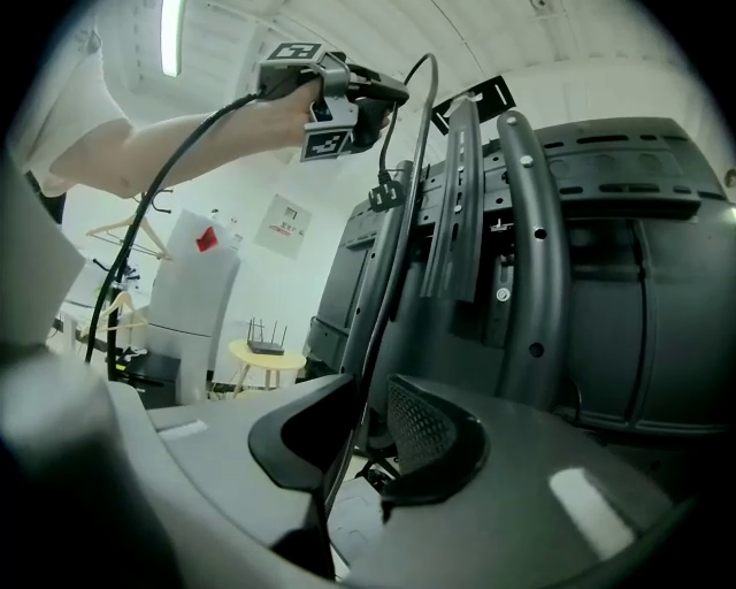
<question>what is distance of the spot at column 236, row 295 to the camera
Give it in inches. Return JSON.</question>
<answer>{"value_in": 55.9}</answer>
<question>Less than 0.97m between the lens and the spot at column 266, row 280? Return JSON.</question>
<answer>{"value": false}</answer>
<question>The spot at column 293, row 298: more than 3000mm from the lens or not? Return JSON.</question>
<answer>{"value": false}</answer>
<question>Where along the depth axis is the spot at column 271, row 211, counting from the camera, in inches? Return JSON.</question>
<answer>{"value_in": 62.2}</answer>
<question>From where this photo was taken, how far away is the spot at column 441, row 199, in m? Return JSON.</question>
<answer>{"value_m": 0.256}</answer>
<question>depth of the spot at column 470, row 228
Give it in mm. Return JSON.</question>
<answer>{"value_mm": 199}</answer>
